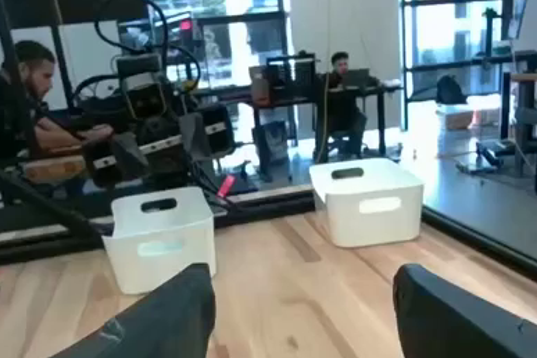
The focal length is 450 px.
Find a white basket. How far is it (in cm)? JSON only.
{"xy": [161, 240], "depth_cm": 55.1}
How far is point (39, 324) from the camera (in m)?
0.50
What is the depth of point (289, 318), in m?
0.47
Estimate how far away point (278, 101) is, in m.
3.04
